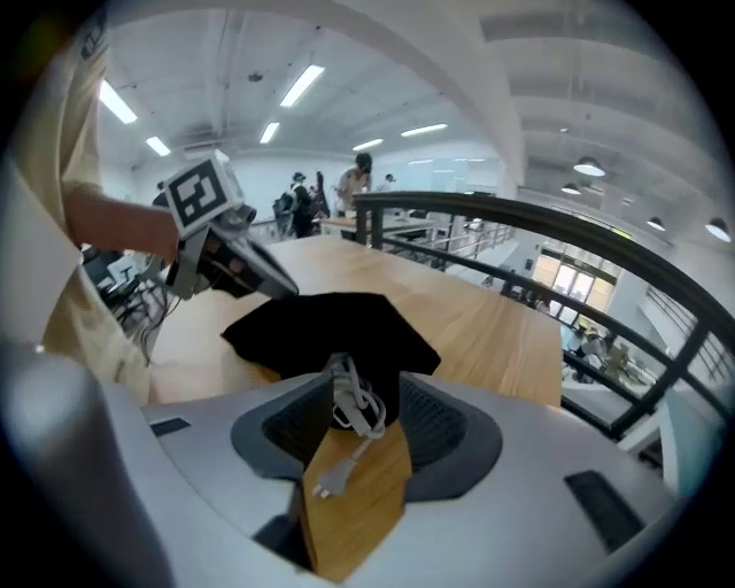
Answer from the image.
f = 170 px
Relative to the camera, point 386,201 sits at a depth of 29.9 inches.
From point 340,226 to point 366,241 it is 27.0 inches.
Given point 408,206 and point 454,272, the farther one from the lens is point 454,272.
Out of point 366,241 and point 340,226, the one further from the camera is point 340,226.
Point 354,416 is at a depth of 5.8 inches.
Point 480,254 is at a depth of 120.3 inches.
